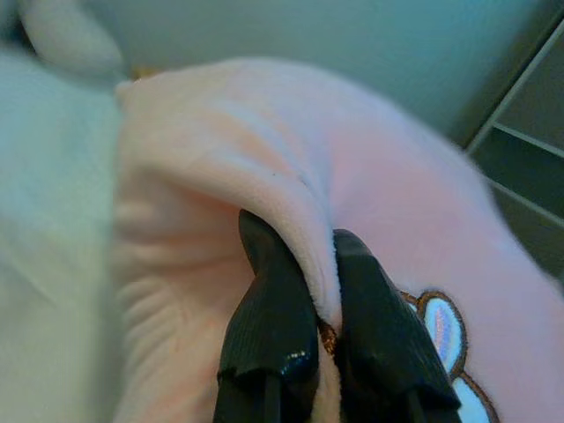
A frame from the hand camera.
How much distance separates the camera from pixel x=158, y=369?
~10.2 centimetres
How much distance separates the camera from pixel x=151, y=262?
~13.3 centimetres
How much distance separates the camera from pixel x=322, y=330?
~6.2 centimetres
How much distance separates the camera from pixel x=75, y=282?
~33.3 centimetres
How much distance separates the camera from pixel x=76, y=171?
~48.4 centimetres
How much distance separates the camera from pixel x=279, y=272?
~6.7 centimetres
